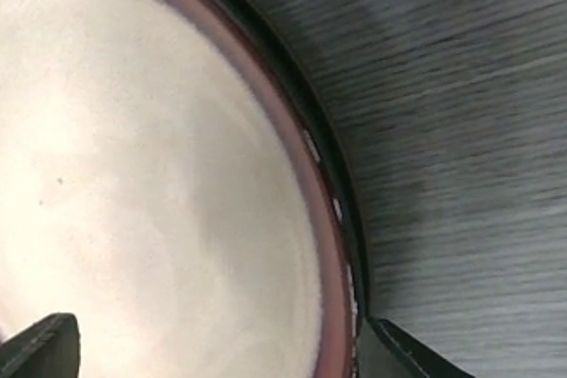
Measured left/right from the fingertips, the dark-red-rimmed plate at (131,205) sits 2.8 centimeters to the left.
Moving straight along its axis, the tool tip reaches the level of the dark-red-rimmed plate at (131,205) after 6.7 centimeters.
